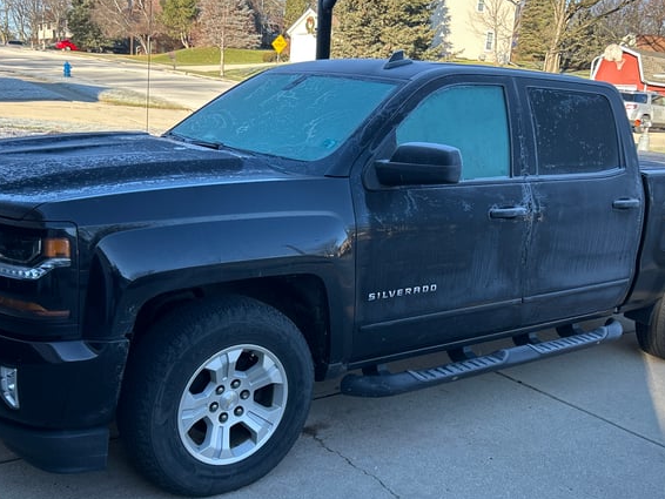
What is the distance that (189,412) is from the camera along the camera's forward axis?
325 centimetres

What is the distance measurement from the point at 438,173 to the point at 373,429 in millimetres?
1528

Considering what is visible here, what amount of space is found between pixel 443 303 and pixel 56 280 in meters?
1.93

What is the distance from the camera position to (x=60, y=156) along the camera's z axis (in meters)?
3.56

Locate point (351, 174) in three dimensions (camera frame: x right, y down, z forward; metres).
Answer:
(0.09, -0.34, 3.59)

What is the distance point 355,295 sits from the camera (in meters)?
3.62

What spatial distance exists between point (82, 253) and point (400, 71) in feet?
6.58

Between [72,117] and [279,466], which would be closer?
[279,466]

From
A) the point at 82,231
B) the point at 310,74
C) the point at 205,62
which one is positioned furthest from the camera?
the point at 205,62

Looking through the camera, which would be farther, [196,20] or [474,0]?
[196,20]

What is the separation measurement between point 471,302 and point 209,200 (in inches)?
63.3

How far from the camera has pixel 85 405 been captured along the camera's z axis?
117 inches

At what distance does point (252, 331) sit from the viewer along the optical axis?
10.8 feet

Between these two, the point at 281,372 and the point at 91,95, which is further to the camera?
the point at 91,95

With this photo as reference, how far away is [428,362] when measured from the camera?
16.7 ft

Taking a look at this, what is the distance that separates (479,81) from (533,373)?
2100mm

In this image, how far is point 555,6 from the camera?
3154 cm

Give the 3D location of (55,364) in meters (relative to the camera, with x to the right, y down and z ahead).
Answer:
(-1.01, 0.42, 2.88)

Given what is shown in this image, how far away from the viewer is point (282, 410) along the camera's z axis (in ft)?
11.4

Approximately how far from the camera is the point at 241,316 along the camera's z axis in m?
3.27

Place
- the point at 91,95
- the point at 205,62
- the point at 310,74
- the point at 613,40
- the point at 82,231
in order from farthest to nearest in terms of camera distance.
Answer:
the point at 205,62 > the point at 613,40 > the point at 91,95 > the point at 310,74 > the point at 82,231

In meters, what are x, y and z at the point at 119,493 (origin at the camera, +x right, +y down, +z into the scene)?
(-0.93, 1.06, 3.40)

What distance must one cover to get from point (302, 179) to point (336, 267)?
1.38 ft
